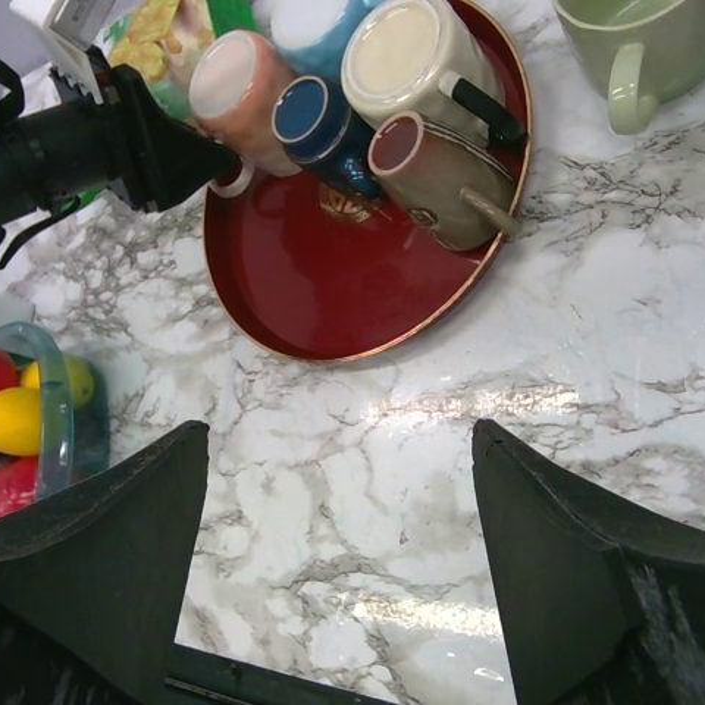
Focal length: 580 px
- Give the straight-line distance between the white mug at (411,47) and the tool tip. [cm]
- 29.4 cm
- Give the straight-line distance between the brown mug at (435,172) and the tool tip. [cm]
- 22.9 cm
- Give the straight-line distance between the red tray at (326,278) and the tool tip. [cm]
- 33.0 cm
- Give the straight-line distance between the pink mug at (243,77) and the tool tip. [cm]
- 36.8 cm
- Give the straight-line distance between the dark blue mug at (323,135) and the tool tip. [cm]
- 30.1 cm
- Give the straight-line distance between the pale blue mug at (310,30) and the tool tip. [cm]
- 34.8 cm
